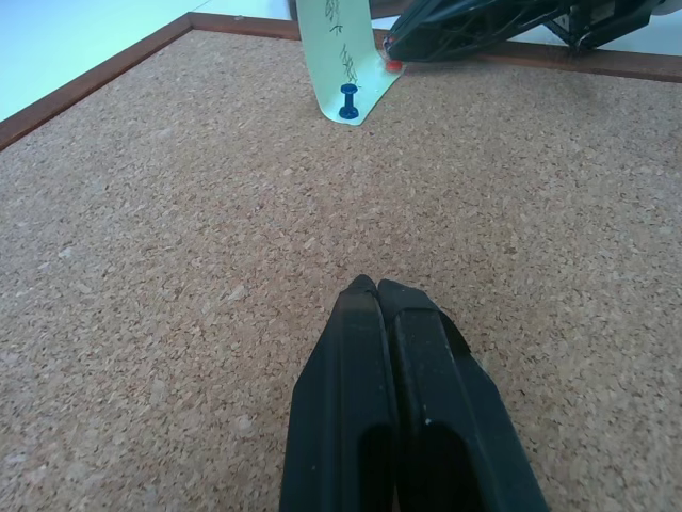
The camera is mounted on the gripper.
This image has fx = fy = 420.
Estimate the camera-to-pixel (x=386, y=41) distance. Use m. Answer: about 0.185m
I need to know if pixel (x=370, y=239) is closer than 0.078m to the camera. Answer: no
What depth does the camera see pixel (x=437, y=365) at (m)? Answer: about 0.067m
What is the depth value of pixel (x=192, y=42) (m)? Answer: about 0.233m
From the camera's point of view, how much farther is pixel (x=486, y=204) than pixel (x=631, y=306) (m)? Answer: about 0.027m
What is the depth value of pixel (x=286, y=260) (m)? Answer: about 0.120m
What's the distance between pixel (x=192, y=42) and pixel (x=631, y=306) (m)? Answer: about 0.244m
